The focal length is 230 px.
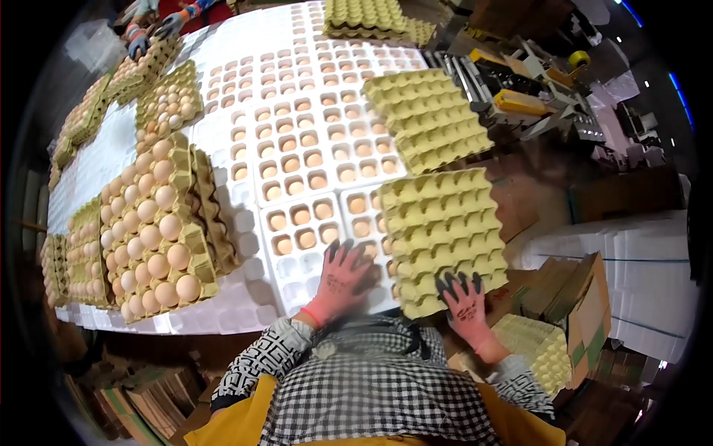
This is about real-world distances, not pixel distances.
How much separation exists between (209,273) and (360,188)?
366mm

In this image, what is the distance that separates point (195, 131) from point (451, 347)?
1.140 m

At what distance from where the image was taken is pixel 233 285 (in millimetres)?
469

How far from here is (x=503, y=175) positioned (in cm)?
164.1

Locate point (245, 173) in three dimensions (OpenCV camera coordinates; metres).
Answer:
(-0.277, -0.137, 0.496)

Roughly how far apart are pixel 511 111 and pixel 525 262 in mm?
1182

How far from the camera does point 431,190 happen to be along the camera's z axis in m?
0.476

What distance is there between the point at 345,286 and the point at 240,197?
0.361 m

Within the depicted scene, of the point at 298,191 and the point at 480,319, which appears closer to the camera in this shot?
the point at 480,319

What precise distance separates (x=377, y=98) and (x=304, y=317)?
21.07 inches

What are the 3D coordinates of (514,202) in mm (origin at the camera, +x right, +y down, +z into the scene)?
(1306, -223, 1579)

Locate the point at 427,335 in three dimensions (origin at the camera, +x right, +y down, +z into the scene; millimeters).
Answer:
(171, 266, 510)

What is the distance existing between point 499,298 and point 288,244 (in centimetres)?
92.6

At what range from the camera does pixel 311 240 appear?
522mm

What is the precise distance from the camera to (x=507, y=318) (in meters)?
0.718

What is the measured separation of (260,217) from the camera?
0.490m

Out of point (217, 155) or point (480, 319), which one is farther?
point (217, 155)

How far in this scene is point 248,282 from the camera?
47.0 centimetres

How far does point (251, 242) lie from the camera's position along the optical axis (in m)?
0.479

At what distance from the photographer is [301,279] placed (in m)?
0.490
